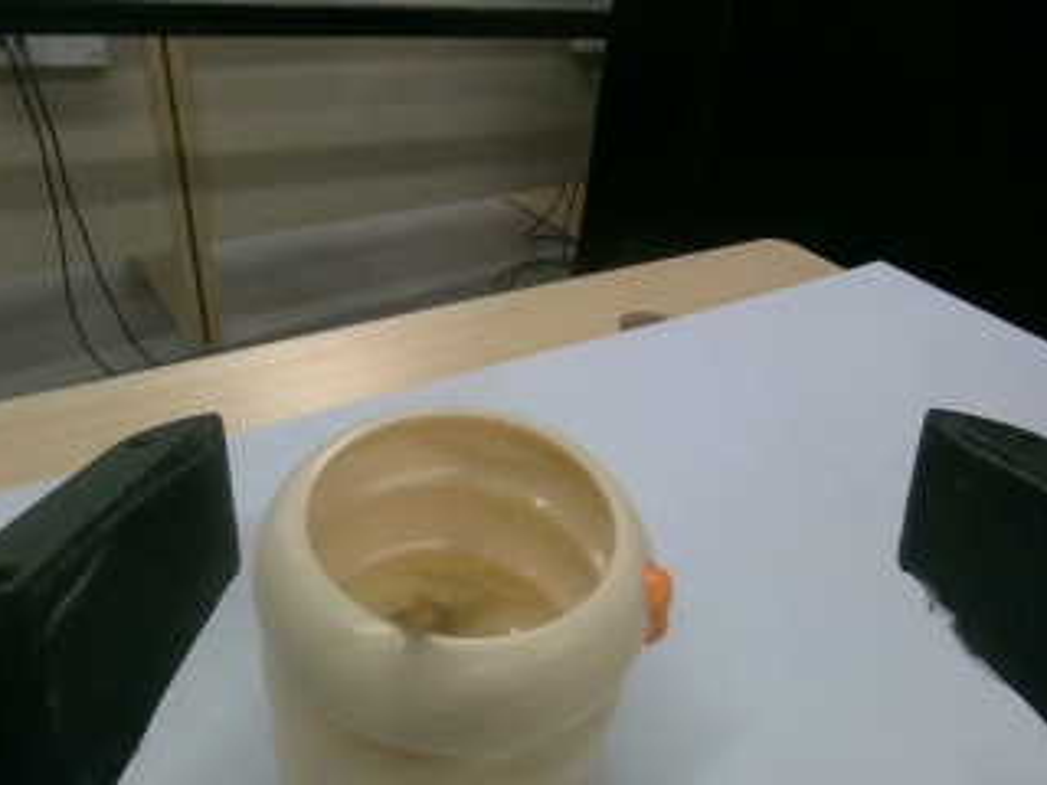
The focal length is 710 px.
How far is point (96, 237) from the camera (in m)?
1.271
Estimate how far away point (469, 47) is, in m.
1.554
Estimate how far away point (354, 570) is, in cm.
21.5
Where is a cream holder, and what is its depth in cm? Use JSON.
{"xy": [459, 590], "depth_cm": 23.5}
